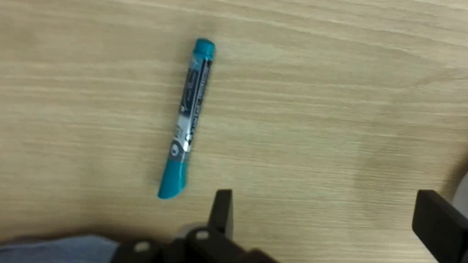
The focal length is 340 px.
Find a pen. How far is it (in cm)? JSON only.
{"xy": [187, 116], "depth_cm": 26.1}
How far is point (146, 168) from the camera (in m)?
0.292
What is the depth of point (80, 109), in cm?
27.0
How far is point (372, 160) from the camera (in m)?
0.297
